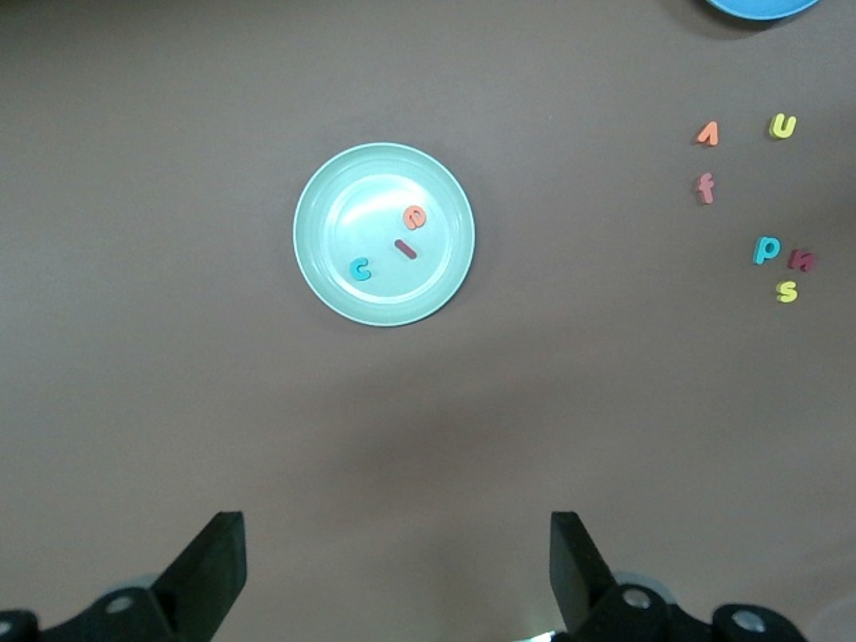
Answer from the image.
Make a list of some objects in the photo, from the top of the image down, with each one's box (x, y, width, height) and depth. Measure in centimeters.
1. yellow letter: [769, 114, 28, 25]; 57.6 cm
2. orange letter: [697, 120, 21, 27]; 57.4 cm
3. blue plate: [293, 143, 182, 183]; 58.4 cm
4. orange letter: [403, 205, 24, 25]; 57.9 cm
5. blue letter: [753, 237, 28, 28]; 59.8 cm
6. blue letter: [349, 257, 21, 24]; 58.8 cm
7. yellow letter: [776, 281, 22, 23]; 60.5 cm

